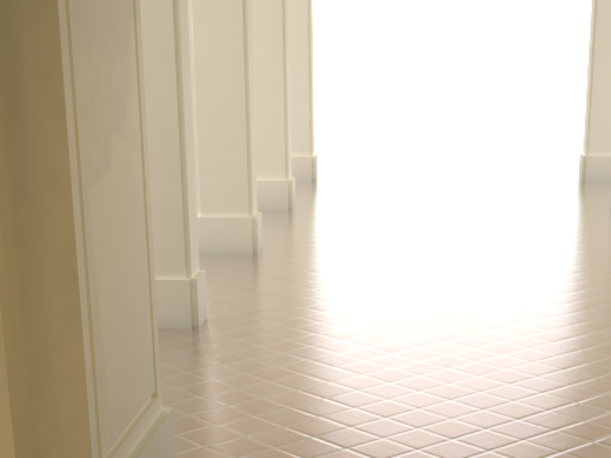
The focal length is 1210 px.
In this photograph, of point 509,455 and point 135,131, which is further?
point 509,455

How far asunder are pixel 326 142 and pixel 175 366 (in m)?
21.3

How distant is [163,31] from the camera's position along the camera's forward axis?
32.9ft

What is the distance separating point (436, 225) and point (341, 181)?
18.3 ft

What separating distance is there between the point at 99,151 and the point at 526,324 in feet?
18.9

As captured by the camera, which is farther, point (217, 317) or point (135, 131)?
point (217, 317)

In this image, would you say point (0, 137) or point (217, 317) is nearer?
point (0, 137)

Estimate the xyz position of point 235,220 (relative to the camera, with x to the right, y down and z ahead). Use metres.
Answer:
(-0.80, -0.09, 14.06)

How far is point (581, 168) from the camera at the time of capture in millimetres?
21294

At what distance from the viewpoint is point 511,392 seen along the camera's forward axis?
8.26m

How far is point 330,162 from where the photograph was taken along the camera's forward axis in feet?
82.6

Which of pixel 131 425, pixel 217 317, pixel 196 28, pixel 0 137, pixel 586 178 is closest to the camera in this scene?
pixel 0 137

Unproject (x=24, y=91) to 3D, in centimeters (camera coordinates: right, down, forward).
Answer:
(-109, -52, 489)

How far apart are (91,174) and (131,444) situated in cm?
138

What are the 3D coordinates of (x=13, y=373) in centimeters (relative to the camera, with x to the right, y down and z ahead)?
(-122, 60, 504)

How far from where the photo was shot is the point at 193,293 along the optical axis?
10.3 meters

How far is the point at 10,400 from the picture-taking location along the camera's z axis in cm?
499

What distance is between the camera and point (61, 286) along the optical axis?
4994 mm

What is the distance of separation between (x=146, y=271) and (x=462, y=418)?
99.4 inches

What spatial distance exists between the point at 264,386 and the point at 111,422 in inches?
123

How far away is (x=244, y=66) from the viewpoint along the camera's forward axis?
13.9 meters

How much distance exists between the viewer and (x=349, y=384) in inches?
335

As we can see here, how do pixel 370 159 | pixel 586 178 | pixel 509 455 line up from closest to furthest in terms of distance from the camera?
pixel 509 455 → pixel 586 178 → pixel 370 159
